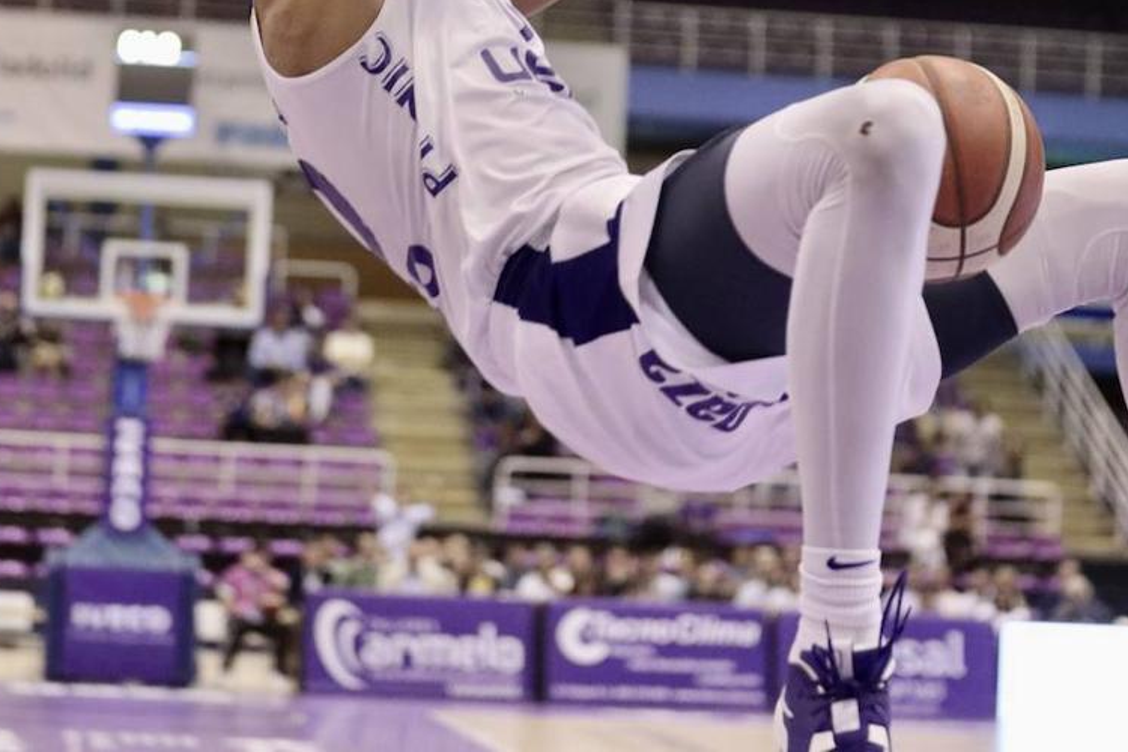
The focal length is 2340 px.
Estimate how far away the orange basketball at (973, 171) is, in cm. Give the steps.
Edges: (921, 55), (983, 271)
Actual span ≈ 26.5 cm
Span in pixels = sqrt((983 - 921)^2 + (271 - 55)^2) = 225 px
Distance = focal length * actual span / span in pixels = 2340 * 26.5 / 225 = 275.6 cm
